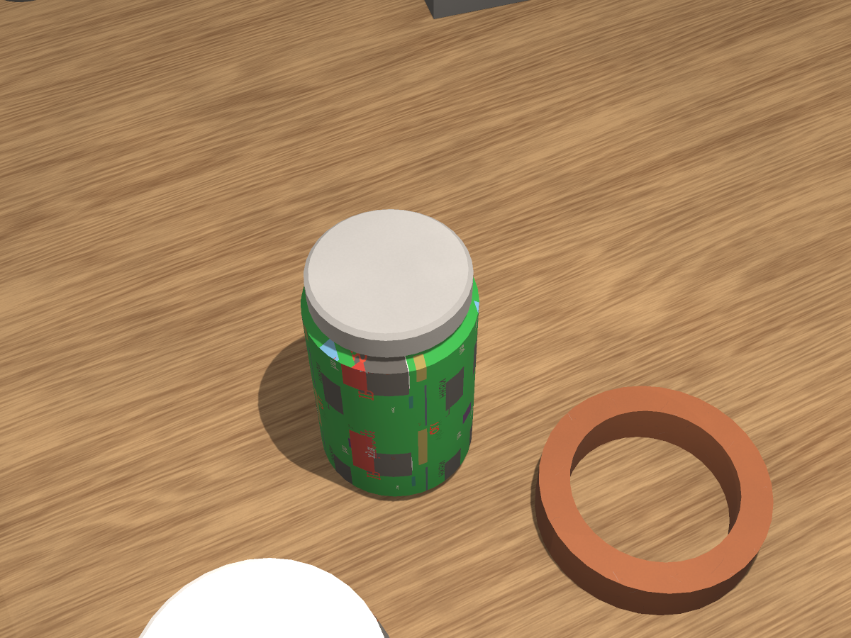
depth at the jar located at x=392, y=349 (m): 0.409
point x=510, y=500 distance from lens (m): 0.504
depth to point x=235, y=56 (m): 0.696
